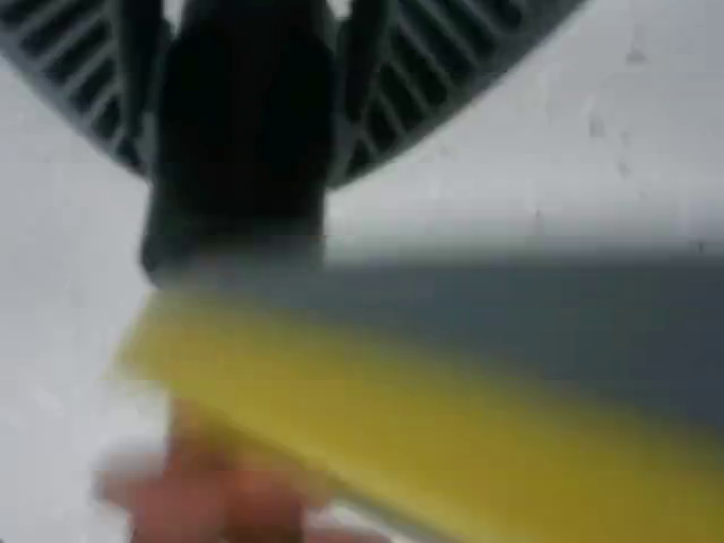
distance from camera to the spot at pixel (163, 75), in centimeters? 8.1
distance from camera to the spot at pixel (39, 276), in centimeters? 29.1
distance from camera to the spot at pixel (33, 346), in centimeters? 26.4
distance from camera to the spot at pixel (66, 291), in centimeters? 28.4
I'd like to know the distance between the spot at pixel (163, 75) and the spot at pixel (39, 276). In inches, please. 10.2
